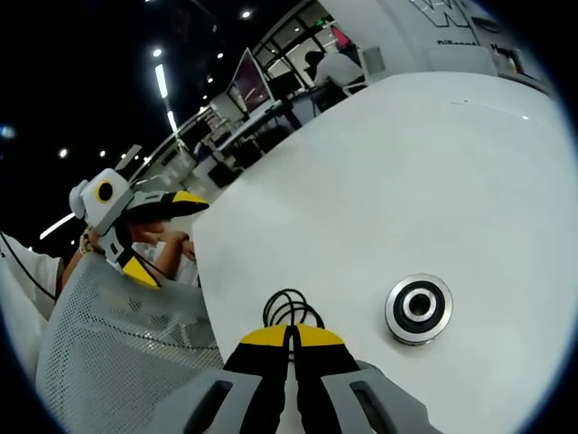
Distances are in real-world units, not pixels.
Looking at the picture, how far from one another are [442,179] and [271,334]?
206 mm

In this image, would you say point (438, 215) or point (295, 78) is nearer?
point (438, 215)

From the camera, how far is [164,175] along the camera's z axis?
406.1cm

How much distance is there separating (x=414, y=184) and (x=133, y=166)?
219.92 inches

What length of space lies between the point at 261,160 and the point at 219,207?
187 mm

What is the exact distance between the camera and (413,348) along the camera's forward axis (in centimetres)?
8.2

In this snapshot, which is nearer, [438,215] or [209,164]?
[438,215]

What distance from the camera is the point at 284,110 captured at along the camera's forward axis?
59.9 centimetres

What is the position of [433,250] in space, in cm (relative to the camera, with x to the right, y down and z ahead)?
(10.7, 1.6, 11.5)

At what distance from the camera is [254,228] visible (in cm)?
27.7

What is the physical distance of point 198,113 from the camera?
3.801 m

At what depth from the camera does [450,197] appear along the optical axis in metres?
0.131

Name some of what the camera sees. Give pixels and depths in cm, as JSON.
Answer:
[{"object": "bare metal wheel", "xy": [419, 307], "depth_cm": 8.2}]

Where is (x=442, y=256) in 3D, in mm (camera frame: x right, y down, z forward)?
(111, 20, 108)

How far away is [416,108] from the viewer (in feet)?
0.904

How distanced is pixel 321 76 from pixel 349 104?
1.449 metres

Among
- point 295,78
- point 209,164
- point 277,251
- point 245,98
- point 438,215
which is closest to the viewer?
point 438,215

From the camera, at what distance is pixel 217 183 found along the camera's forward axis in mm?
3285
